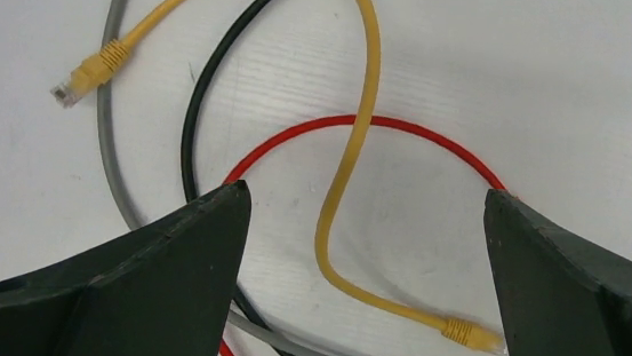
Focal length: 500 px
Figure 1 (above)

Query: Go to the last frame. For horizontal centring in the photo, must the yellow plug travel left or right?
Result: Right
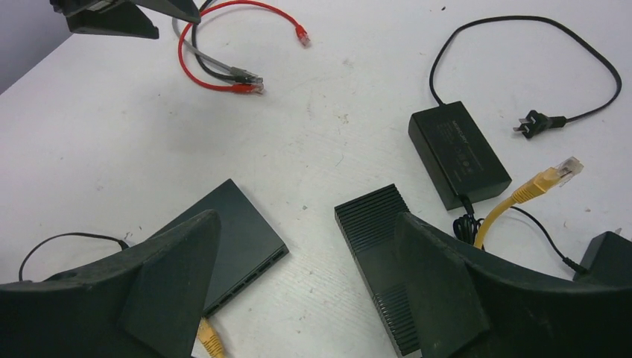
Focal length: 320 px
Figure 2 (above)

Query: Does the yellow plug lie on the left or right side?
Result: Right
